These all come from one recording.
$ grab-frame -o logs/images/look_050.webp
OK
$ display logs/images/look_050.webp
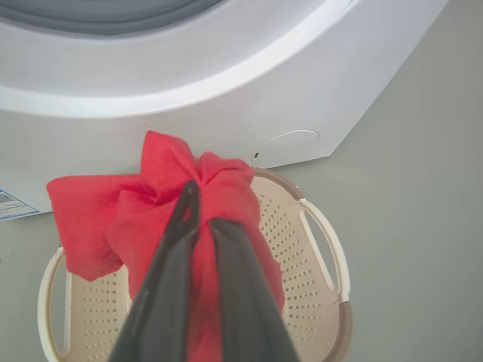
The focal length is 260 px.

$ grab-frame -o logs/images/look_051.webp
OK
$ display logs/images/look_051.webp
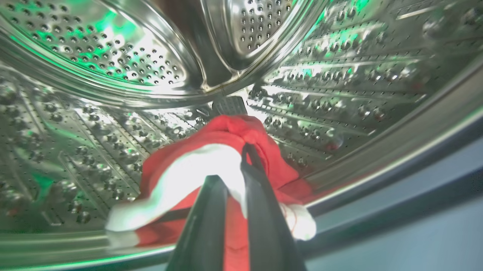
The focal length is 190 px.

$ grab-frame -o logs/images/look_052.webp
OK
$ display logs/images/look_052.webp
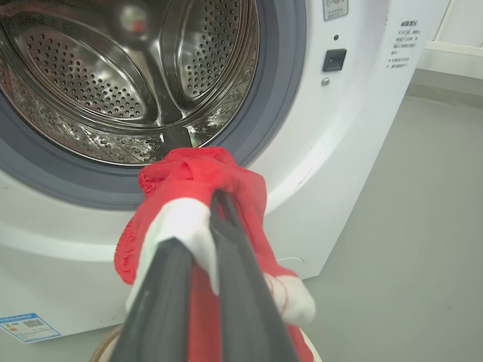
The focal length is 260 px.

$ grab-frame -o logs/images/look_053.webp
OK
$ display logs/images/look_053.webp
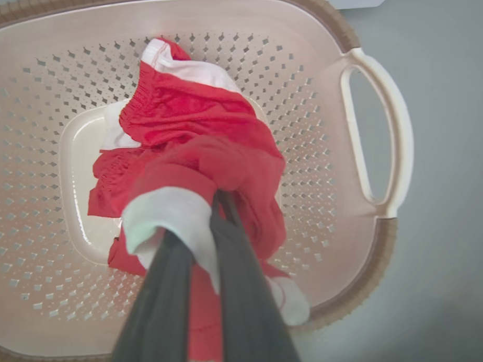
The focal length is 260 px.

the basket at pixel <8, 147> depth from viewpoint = 189 millimetres.
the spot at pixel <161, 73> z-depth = 218 millimetres.
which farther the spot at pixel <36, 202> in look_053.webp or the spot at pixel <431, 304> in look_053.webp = The spot at pixel <431, 304> in look_053.webp.
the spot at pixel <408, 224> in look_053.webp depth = 375 millimetres.
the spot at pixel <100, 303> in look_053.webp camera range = 205 millimetres.
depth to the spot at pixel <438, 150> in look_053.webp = 388 millimetres.
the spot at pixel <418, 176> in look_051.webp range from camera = 108 millimetres.
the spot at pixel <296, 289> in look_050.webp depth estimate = 355 millimetres.
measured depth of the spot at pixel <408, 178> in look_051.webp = 110 millimetres.
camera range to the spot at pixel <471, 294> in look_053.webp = 385 millimetres.
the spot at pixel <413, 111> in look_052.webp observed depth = 1287 millimetres.
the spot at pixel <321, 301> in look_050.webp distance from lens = 306 millimetres.
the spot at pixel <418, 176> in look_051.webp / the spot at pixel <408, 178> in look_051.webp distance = 5 millimetres.
